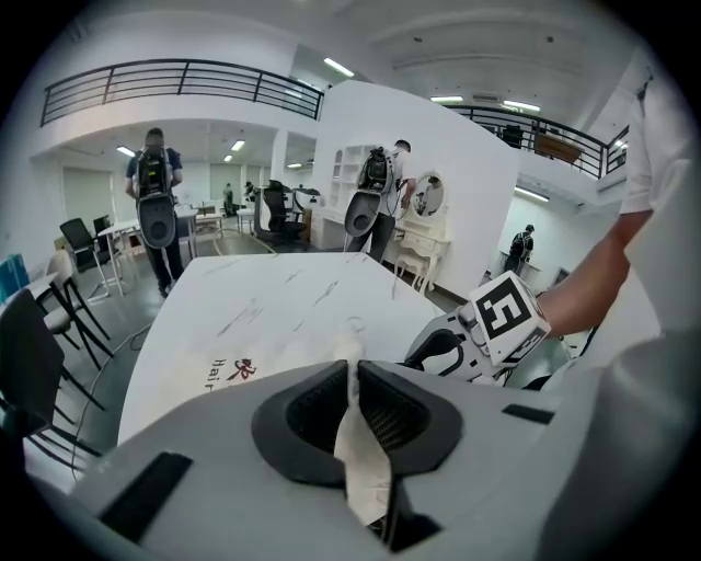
The distance between the lens and point (265, 227) is 2.80 m.
From the lens, point (206, 248) is about 2.44 m away.
Point (484, 181) is at a depth of 1.57 m.
Point (264, 224) has a depth from the camera of 2.80 m.
From where the picture was taken, point (249, 344) is about 0.24 m away.
The nearer to the camera, of point (461, 271) and point (358, 332), is point (358, 332).
The real-world distance between point (206, 248) and point (265, 227) is approximately 1.20 m.
